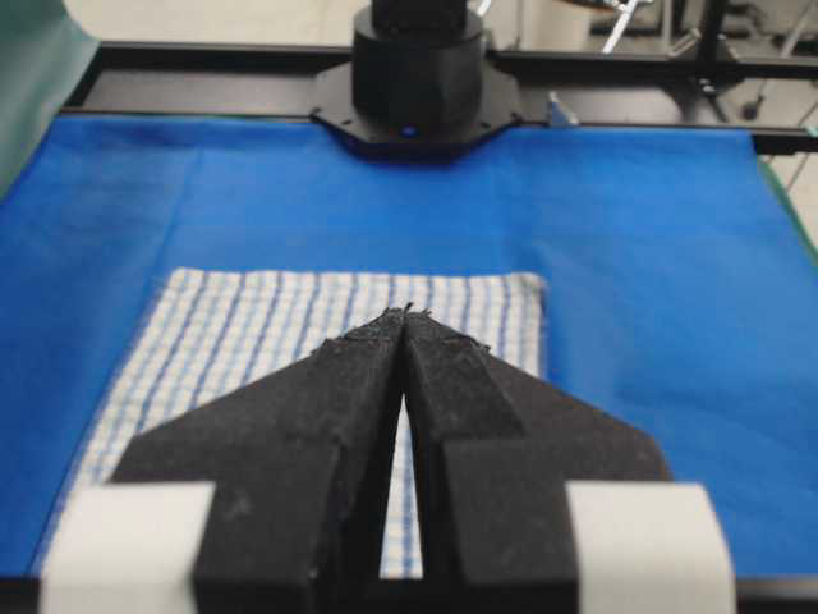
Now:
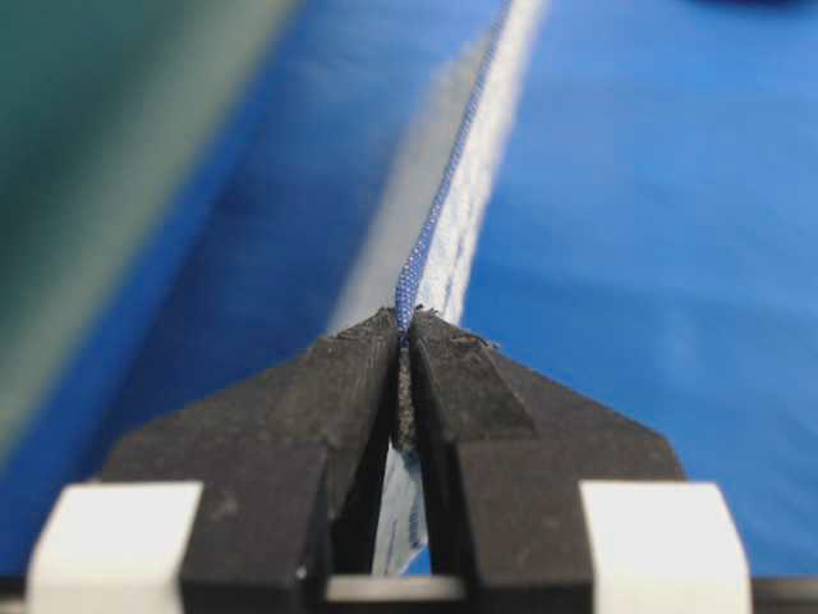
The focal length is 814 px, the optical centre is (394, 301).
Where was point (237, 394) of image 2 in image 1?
on the gripper
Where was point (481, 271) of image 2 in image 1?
hidden
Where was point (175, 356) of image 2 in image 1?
out of view
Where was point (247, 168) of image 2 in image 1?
out of view
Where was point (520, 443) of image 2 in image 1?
on the gripper
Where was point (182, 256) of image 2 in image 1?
out of view
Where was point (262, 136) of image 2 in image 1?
out of view
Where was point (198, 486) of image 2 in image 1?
on the gripper
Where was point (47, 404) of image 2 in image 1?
out of view
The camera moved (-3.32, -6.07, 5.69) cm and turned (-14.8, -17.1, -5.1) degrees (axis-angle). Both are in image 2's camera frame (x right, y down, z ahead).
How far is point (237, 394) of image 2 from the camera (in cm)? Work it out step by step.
Same point in image 1: it moves with the camera, so can't triangulate
Estimated depth ≈ 10.9 cm
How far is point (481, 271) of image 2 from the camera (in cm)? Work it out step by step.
Same point in image 1: hidden, so can't triangulate
Estimated depth ≈ 45.0 cm
